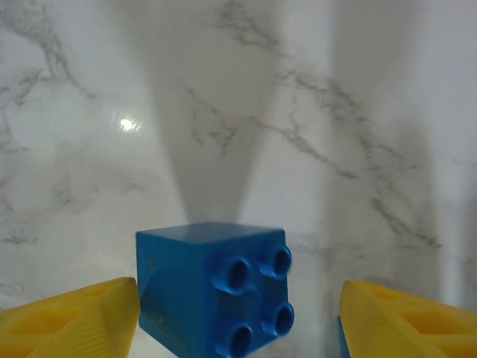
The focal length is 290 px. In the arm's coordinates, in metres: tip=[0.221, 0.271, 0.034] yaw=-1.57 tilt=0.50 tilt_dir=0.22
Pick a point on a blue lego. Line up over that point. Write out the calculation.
Blue lego: pixel (212, 287)
Going straight down, the gripper lands at: (240, 294)
Gap right in the image ≈ -0.004 m
Gap up in the image ≈ 0.009 m
Image right, in the arm's axes = (cos(yaw), sin(yaw)) = (cos(-1.57), sin(-1.57)) = (0.001, -1.000)
Image up, in the arm's axes = (-sin(yaw), cos(yaw)) = (1.000, 0.001)
Move = gap right × image right + gap up × image up = -0.004 × (0.001, -1.000) + 0.009 × (1.000, 0.001) = (0.009, 0.004) m
Target = tip + move = (0.221, 0.271) + (0.009, 0.004) = (0.230, 0.275) m
Length of the move = √(0.009² + 0.004²) = 0.010 m
Lined up already (within 0.02 m)? 0.010 < 0.02, so yes
